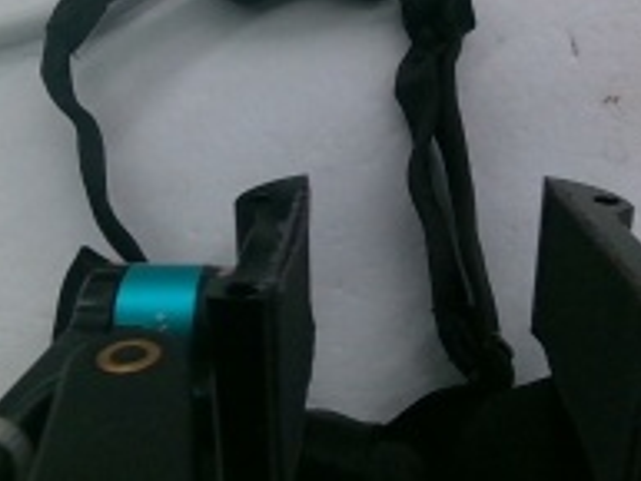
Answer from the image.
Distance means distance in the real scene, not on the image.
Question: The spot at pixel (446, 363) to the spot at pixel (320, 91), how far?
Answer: 2 in

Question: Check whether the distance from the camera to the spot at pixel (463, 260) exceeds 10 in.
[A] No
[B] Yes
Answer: A

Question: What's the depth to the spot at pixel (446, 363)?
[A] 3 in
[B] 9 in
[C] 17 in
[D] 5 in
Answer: D

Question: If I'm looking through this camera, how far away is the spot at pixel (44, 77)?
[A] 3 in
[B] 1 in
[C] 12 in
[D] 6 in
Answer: D

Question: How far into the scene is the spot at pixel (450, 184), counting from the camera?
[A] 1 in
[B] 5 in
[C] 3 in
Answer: B

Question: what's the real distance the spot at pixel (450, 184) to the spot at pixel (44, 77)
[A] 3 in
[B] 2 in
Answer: A

